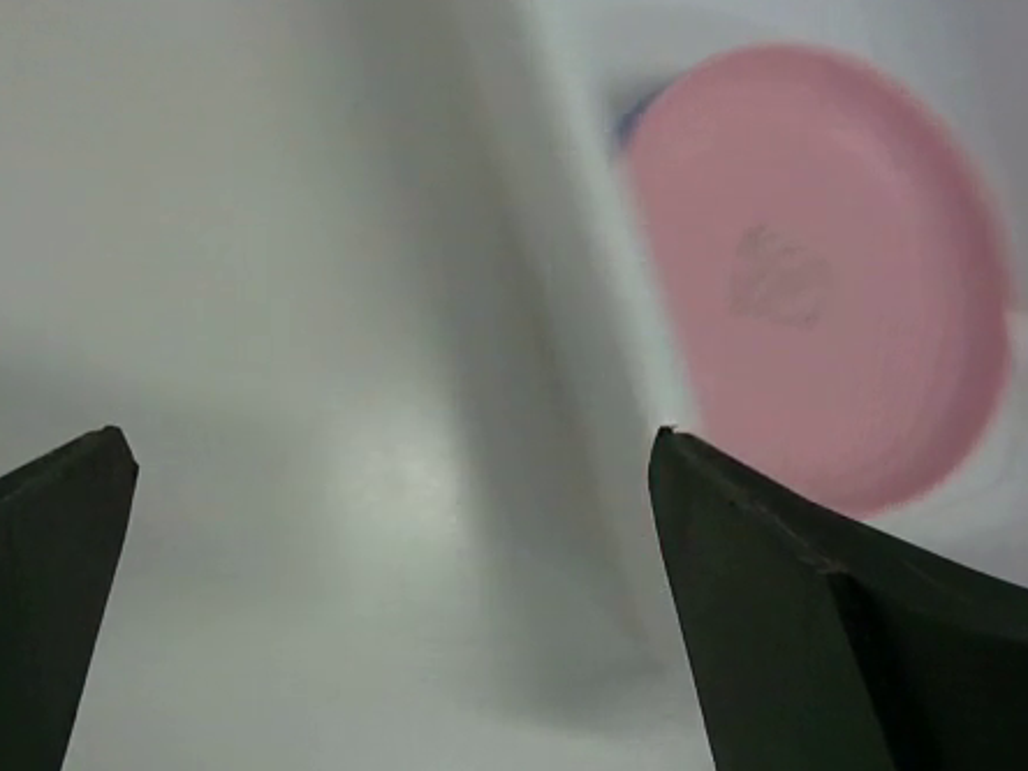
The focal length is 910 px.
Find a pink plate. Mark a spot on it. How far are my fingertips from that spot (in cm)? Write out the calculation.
Where the fingertips would meet: at (386, 450), depth ≈ 14.9 cm
Pink plate: at (825, 276), depth ≈ 42.4 cm
Ahead = object depth - fingertip depth = 42.4 - 14.9 = 27.5 cm
Right of the fingertips ≈ 19.3 cm
Down from the fingertips ≈ -4.7 cm
Straight-line distance = √(ahead² + right² + down²) = √(27.5² + 19.3² + (-4.7)²) = 33.9 cm
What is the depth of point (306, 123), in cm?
41.7
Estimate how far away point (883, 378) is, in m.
0.413
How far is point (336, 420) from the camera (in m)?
0.403
